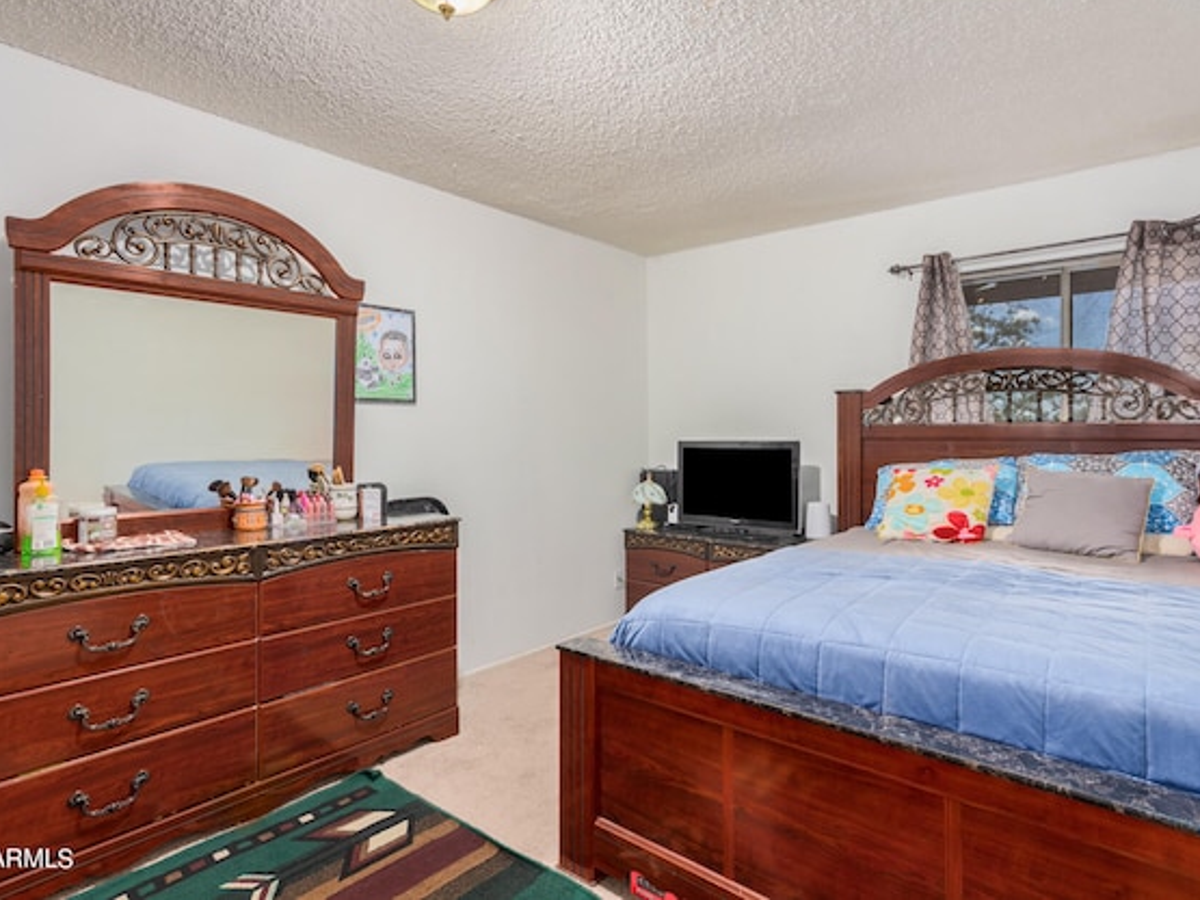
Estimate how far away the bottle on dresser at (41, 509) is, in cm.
199.7
